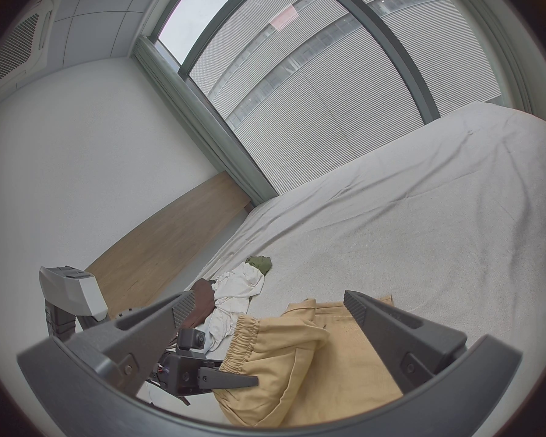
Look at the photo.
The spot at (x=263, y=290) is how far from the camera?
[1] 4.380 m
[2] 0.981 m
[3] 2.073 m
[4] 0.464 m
4
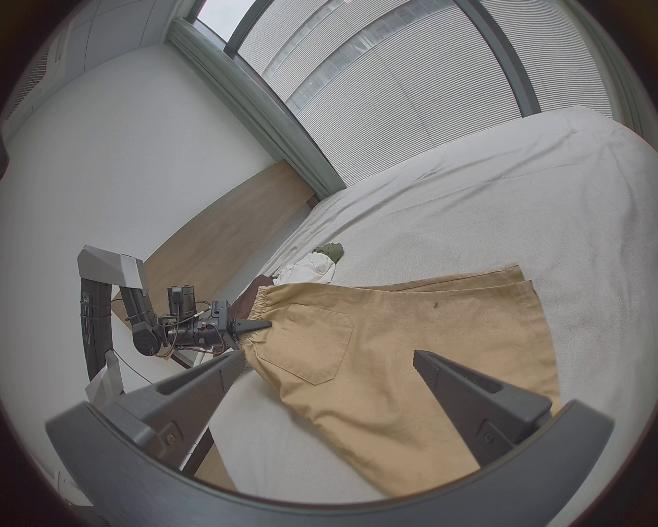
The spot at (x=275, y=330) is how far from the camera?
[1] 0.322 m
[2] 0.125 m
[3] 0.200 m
1
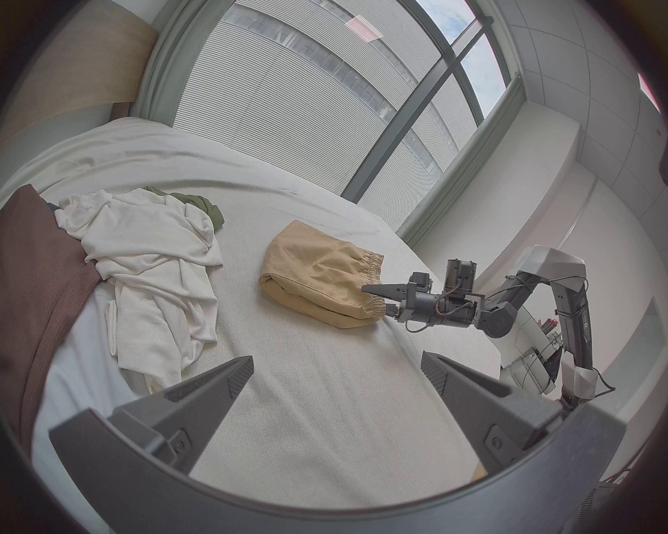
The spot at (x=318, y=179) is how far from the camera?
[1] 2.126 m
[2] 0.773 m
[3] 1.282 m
3
